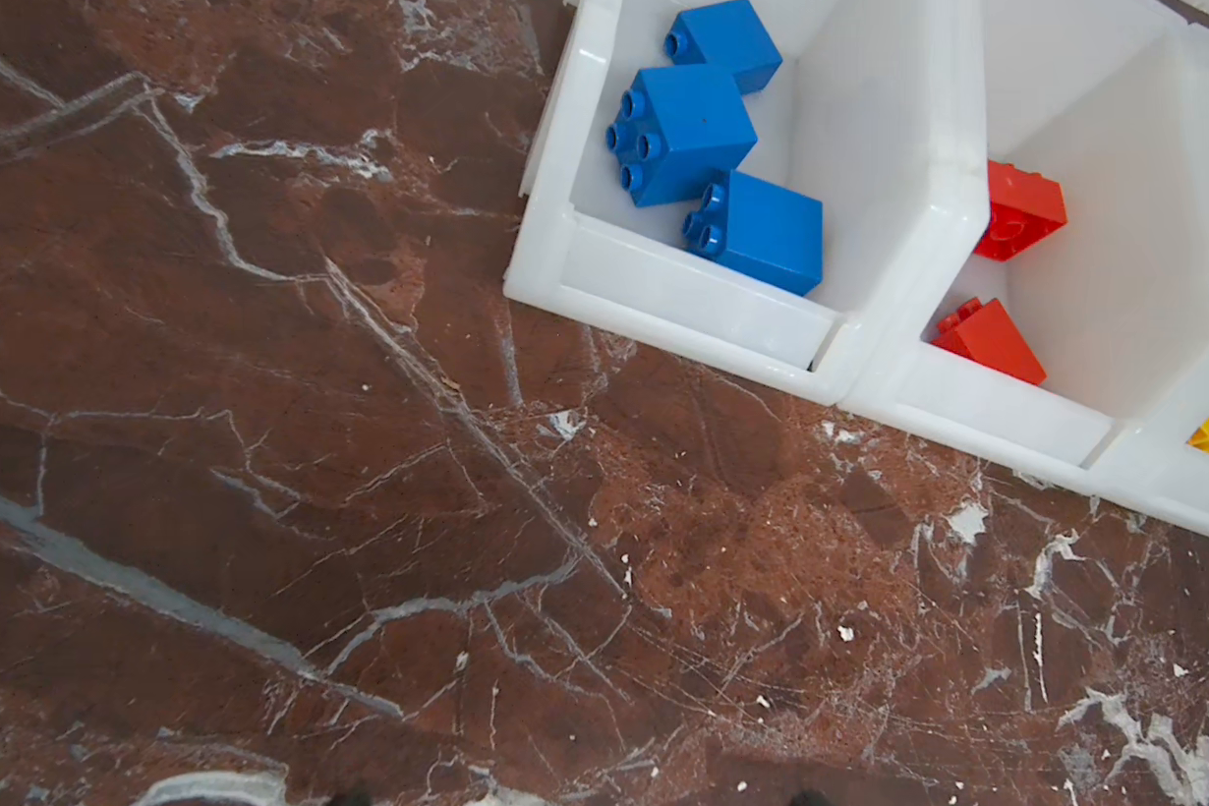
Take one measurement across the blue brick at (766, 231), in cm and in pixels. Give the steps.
True size ~ 4.5 cm
Edges: (701, 206), (821, 253)
Size in the image = sqrt((821 - 701)**2 + (253 - 206)**2) = 129 px
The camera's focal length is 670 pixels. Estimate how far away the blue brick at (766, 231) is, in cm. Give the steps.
Distance = focal length * true size / size in the image = 670 * 4.5 / 129 = 23.4 cm
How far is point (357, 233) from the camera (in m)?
0.221
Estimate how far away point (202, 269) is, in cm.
20.3
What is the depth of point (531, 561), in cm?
21.1
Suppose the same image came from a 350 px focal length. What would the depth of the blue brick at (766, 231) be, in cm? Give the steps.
Distance = focal length * true size / size in the image = 350 * 4.5 / 129 = 12.2 cm
